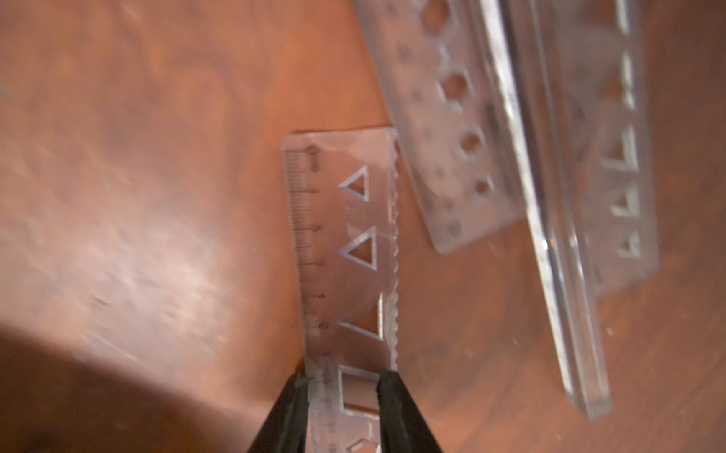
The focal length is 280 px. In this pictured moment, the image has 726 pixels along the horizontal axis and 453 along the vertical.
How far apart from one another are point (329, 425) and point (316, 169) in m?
0.081

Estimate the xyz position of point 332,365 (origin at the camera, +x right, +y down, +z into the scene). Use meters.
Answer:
(-0.010, 0.042, 0.091)

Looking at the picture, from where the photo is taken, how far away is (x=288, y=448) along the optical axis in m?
0.065

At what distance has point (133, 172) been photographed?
0.229ft

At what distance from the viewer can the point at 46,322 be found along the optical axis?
7.4 centimetres

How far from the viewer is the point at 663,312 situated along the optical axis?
11.7cm

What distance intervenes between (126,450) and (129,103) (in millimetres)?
103

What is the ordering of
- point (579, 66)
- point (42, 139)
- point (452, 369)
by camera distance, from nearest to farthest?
point (42, 139)
point (579, 66)
point (452, 369)

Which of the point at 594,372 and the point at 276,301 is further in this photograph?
the point at 594,372

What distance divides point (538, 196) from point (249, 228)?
0.090 meters

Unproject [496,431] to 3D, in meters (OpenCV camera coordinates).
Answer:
(0.055, 0.079, 0.118)

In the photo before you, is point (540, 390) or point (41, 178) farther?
point (540, 390)

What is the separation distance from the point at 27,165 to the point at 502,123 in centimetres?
12.5

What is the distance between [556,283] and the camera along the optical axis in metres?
0.103

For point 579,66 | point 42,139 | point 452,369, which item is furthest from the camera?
point 452,369

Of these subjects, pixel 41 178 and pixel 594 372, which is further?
pixel 594 372

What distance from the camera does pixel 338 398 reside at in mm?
94

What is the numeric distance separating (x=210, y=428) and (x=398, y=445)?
66mm

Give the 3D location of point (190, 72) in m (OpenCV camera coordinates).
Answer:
(-0.042, -0.035, 0.067)

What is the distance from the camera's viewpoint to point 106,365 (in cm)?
8.1

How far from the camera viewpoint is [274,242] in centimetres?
8.1

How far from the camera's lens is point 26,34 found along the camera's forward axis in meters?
0.059

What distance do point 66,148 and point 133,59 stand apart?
2.7cm
